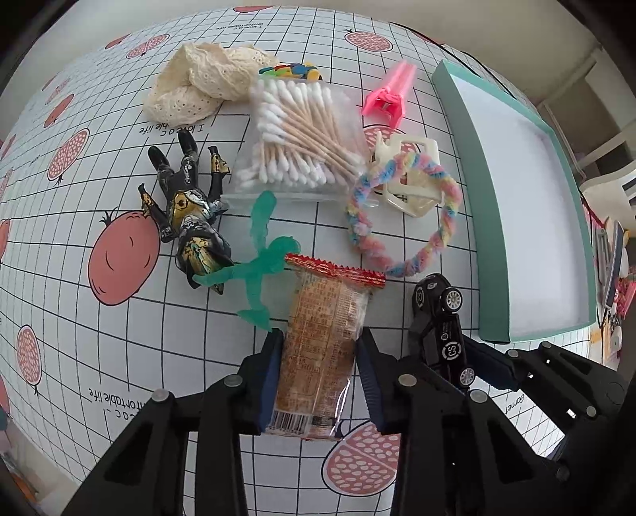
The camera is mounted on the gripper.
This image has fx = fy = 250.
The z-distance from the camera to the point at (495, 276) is 13.6 centimetres.
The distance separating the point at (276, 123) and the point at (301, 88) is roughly 2.9 centimetres.
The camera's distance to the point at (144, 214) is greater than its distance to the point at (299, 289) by 2.1 centimetres.
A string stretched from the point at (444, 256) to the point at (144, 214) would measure 21.1 centimetres.
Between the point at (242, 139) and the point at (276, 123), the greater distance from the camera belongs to the point at (242, 139).
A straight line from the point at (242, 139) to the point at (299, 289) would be 12.0 centimetres long.
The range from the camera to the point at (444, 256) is 15.4 centimetres.
